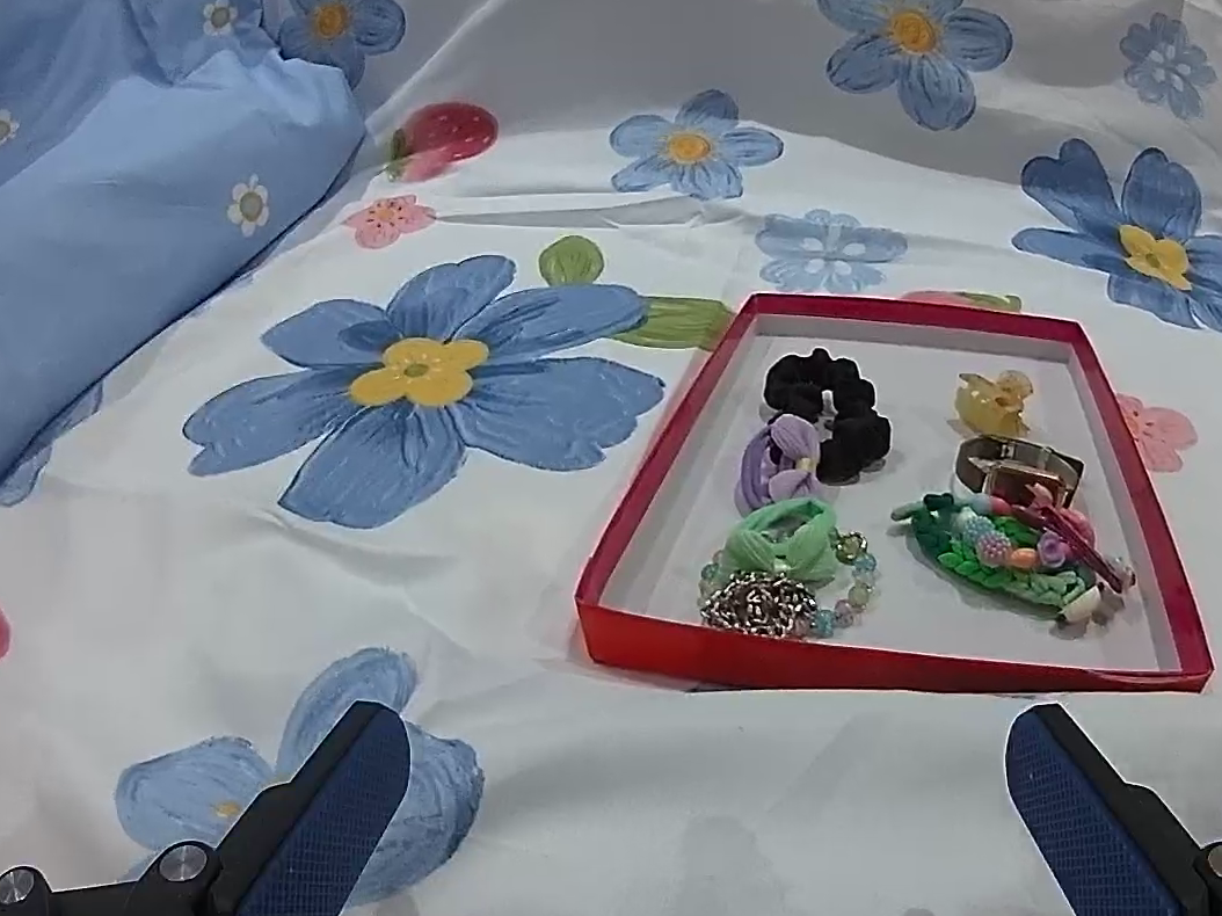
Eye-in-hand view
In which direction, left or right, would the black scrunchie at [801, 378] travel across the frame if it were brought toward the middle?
Left
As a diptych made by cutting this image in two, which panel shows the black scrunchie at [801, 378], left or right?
Right
